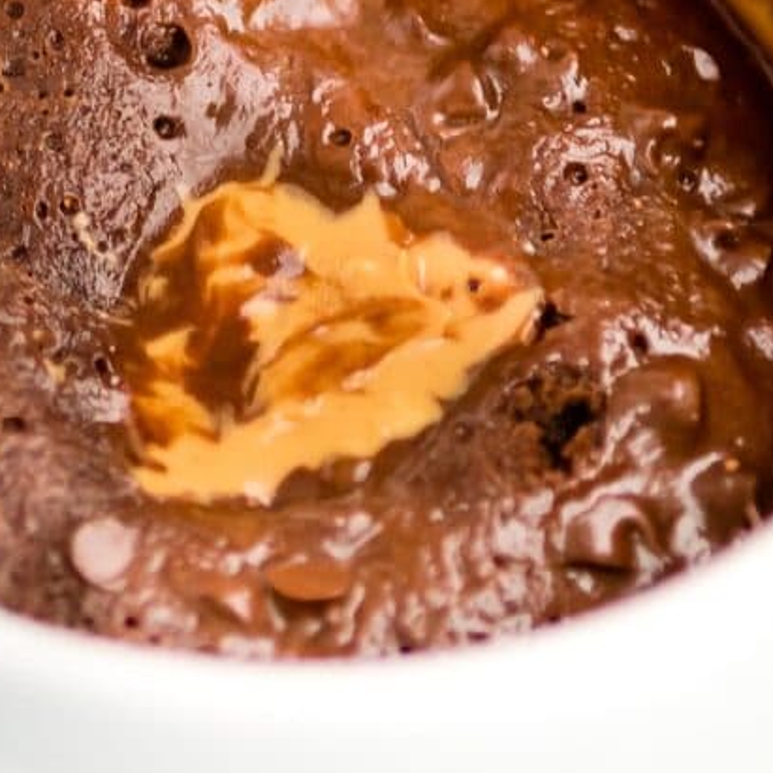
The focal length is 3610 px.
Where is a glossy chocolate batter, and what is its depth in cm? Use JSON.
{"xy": [113, 315], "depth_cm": 26.2}
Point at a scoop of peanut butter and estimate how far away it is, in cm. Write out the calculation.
Position in the image: (303, 337)
Endpoints: (132, 390), (510, 273)
Size in the image = sqrt((510 - 132)^2 + (390 - 273)^2) = 396 px
True size ≈ 2.8 cm
Distance from the camera = focal length * true size / size in the image = 3610 * 2.8 / 396 = 25.5 cm
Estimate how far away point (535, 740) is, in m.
0.214
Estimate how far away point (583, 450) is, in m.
0.250
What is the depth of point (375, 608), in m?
0.239
